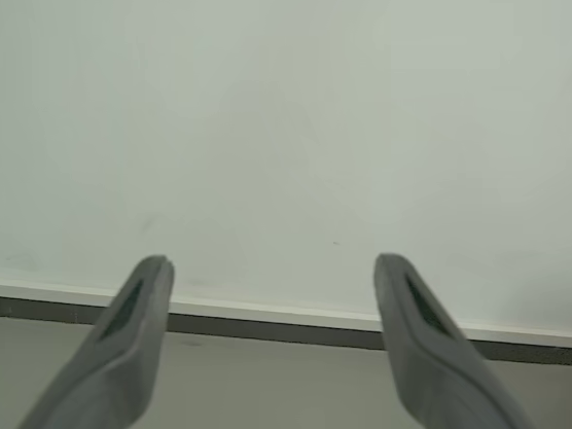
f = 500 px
Operator: What depth would a depth sensor at the camera report for the surface at (33, 282)? Give it in meters. Leave out the unit.
Robot: 0.743
Operator: Of the surface at (251, 137) and the surface at (48, 323), which sits deeper in the scene?
Robot: surface at (48, 323)
Operator: Which is further into the scene, the surface at (261, 340) or the surface at (132, 223)?
Robot: surface at (261, 340)
